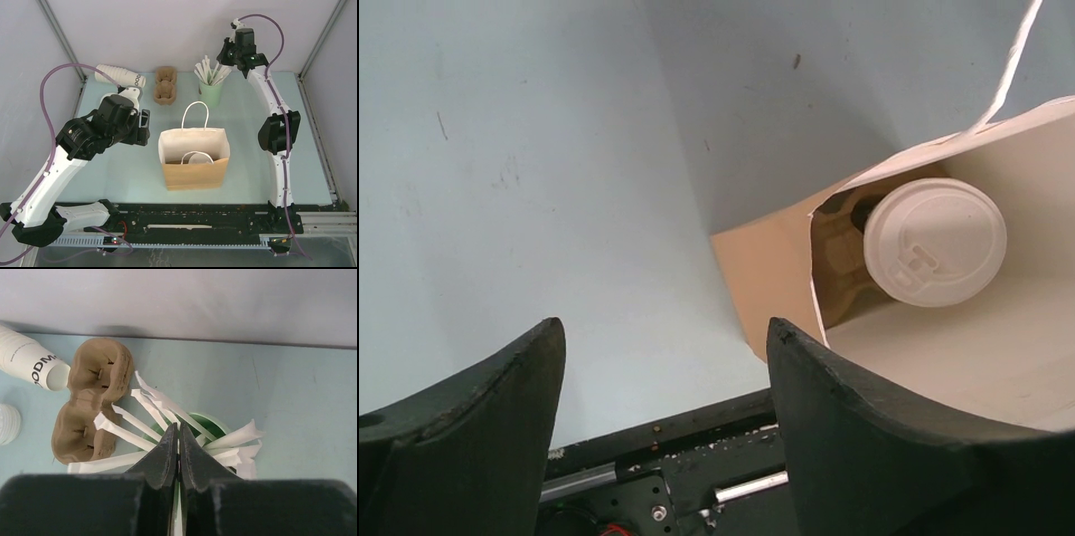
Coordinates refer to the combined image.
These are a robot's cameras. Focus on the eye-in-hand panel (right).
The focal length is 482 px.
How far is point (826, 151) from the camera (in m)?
0.454
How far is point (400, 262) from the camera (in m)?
0.433
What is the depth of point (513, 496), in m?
0.100
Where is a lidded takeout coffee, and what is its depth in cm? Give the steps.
Pixel: (934, 239)
Edge pixels: (934, 178), (934, 307)
Size in pixels = 307 - 178 = 129 px
True size: about 8.8 cm
Distance = focal length * true size / size in pixels = 482 * 8.8 / 129 = 32.9 cm
